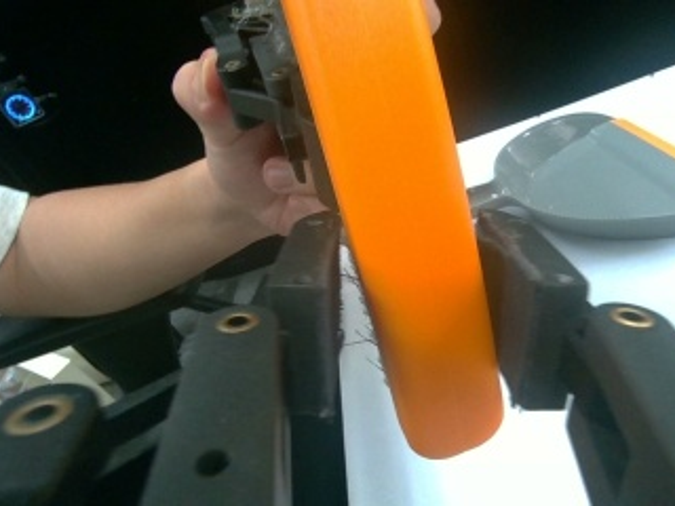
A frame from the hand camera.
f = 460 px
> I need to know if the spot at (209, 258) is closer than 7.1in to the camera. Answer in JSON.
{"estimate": false}
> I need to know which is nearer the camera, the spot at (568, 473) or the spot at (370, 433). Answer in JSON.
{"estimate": "spot at (568, 473)"}
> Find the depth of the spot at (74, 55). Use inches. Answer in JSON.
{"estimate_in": 42.9}
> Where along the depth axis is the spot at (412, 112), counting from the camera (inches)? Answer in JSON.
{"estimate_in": 3.1}
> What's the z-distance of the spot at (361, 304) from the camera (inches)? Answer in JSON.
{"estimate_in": 14.0}
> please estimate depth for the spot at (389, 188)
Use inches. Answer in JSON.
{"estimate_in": 3.3}
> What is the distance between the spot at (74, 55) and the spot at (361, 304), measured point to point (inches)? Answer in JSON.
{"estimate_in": 42.3}
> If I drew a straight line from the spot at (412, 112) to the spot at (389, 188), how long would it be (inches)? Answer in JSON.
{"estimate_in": 0.6}
